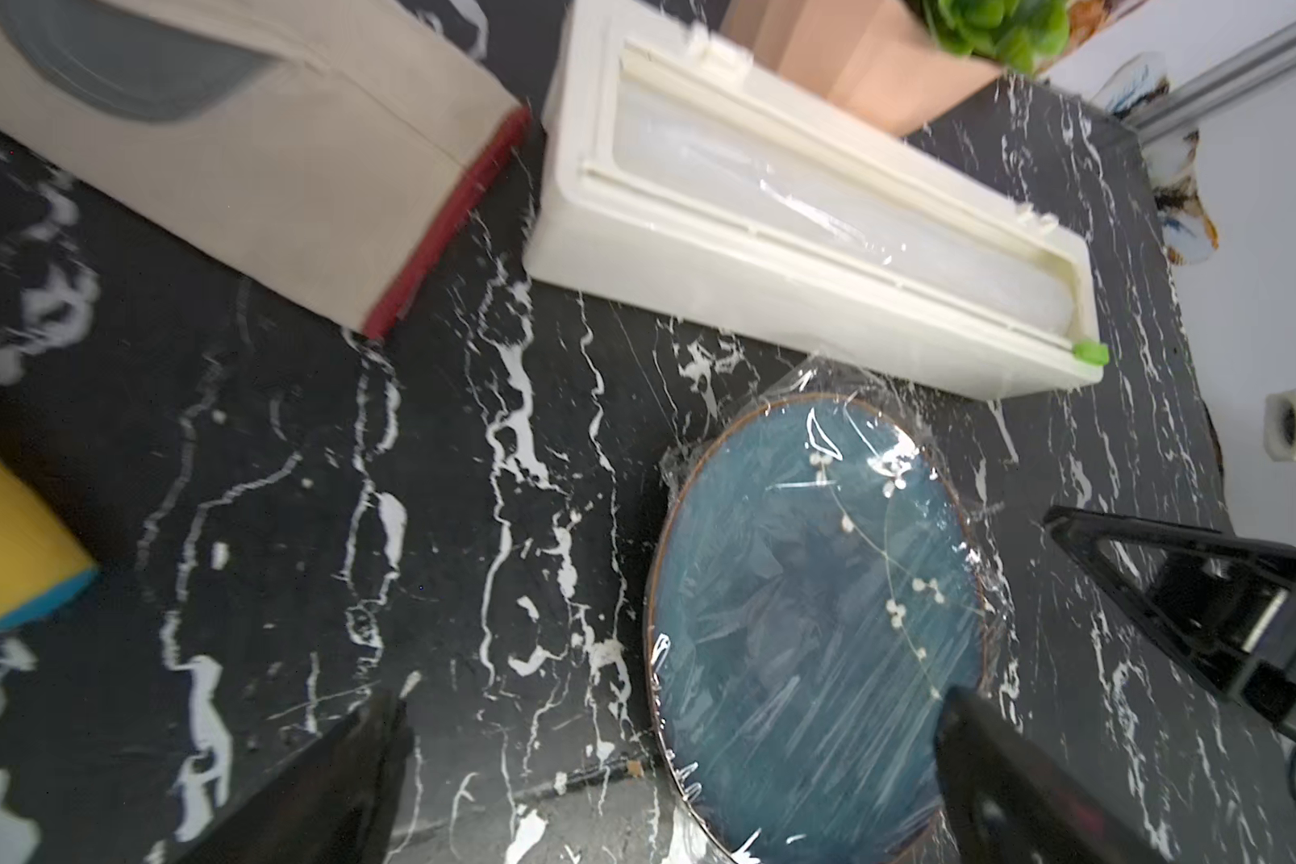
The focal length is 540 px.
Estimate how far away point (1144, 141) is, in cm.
61.4
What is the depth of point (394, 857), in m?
0.196
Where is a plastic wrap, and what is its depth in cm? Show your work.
Position in the image: (823, 606)
Endpoints: (720, 435), (911, 843)
Span in pixels = sqrt((911 - 720)**2 + (843 - 435)**2) = 450 px
Physical span ~ 20.8 cm
Distance from the camera = focal length * physical span / span in pixels = 540 * 20.8 / 450 = 25.0 cm
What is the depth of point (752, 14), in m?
0.270
